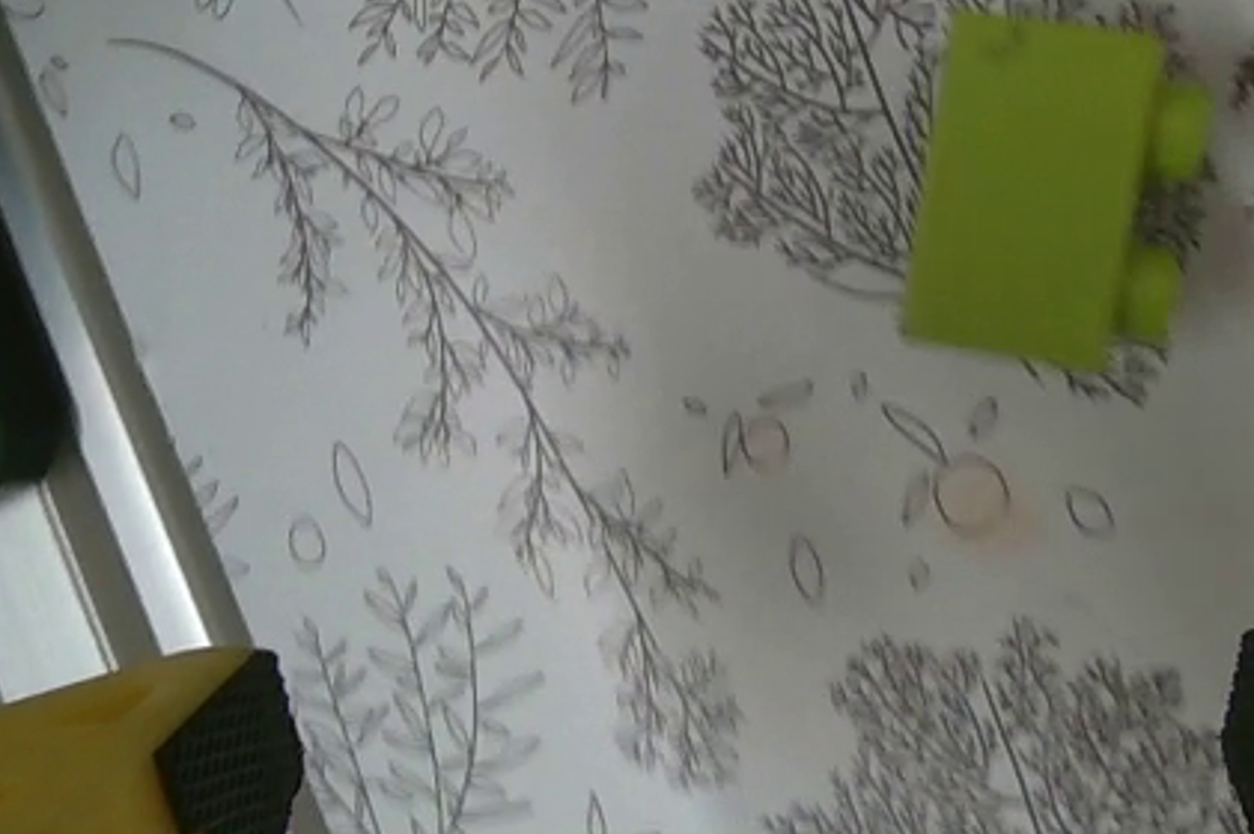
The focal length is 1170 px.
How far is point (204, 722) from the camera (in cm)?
8.0
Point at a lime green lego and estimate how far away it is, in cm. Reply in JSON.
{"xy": [1038, 195], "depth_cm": 10.7}
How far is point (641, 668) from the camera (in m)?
0.150
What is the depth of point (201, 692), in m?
0.081
